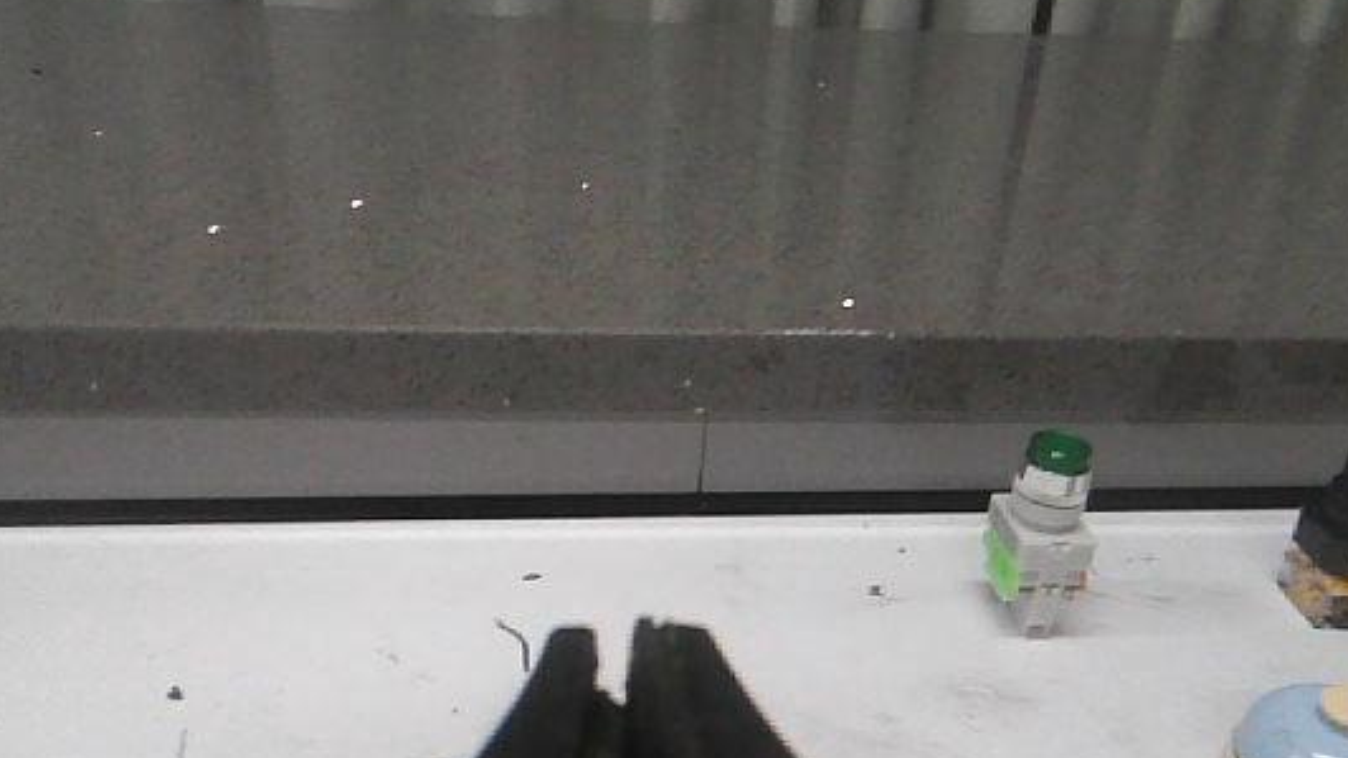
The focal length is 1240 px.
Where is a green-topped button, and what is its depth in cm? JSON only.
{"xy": [1052, 449], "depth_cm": 47.4}
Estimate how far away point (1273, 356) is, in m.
0.549
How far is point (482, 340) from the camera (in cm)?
51.3
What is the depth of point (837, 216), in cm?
65.9
